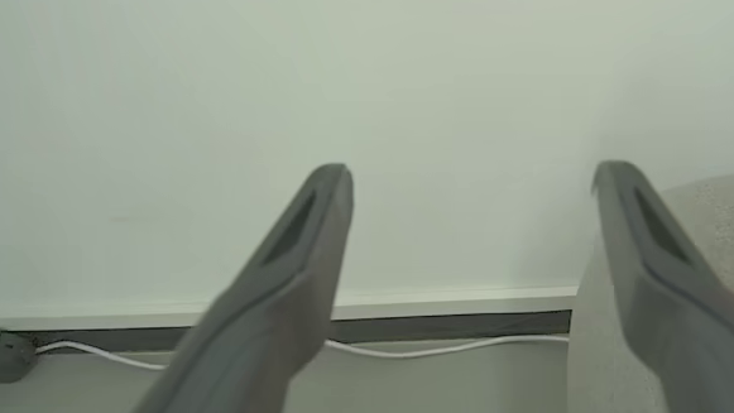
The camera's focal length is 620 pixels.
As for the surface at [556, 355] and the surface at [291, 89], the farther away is the surface at [556, 355].
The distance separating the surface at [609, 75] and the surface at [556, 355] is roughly thirty-one centimetres.
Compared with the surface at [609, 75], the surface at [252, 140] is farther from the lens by ten centimetres.
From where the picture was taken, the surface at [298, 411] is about sixty-seven centimetres away.
